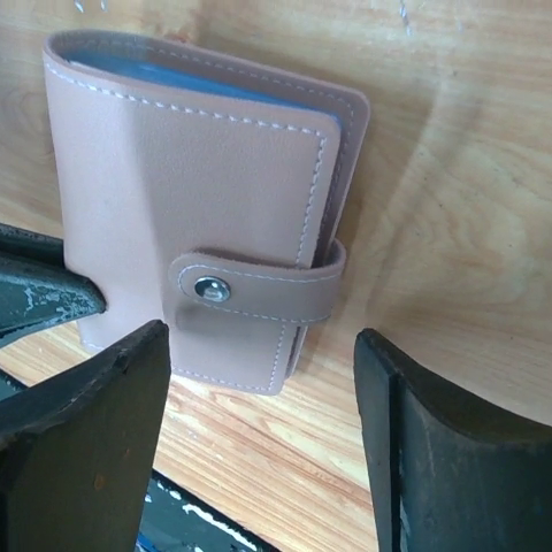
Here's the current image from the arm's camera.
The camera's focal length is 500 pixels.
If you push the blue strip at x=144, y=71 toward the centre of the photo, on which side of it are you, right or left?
left

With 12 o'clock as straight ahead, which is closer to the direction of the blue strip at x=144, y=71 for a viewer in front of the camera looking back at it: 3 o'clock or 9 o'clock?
3 o'clock

